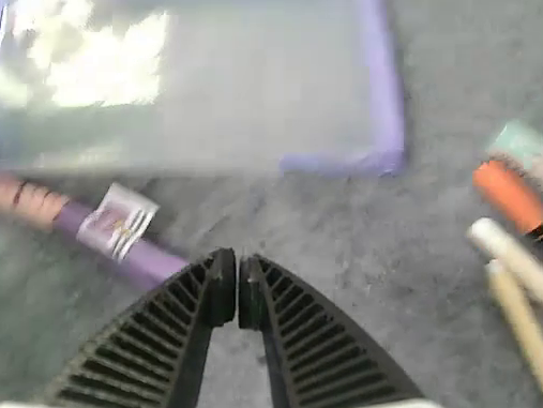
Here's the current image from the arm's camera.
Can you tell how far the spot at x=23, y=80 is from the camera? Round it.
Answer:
The distance from the camera to the spot at x=23, y=80 is 27 cm.
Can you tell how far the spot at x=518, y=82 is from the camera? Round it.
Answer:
The distance from the camera to the spot at x=518, y=82 is 27 cm.
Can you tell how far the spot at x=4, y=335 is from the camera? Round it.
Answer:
The distance from the camera to the spot at x=4, y=335 is 24 cm.
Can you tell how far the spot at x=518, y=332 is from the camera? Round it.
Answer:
The distance from the camera to the spot at x=518, y=332 is 24 cm.
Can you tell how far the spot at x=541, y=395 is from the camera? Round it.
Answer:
The distance from the camera to the spot at x=541, y=395 is 24 cm.
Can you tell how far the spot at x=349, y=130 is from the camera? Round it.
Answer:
The distance from the camera to the spot at x=349, y=130 is 27 cm.
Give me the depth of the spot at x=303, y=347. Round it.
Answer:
In this image, the depth of the spot at x=303, y=347 is roughly 9 cm.
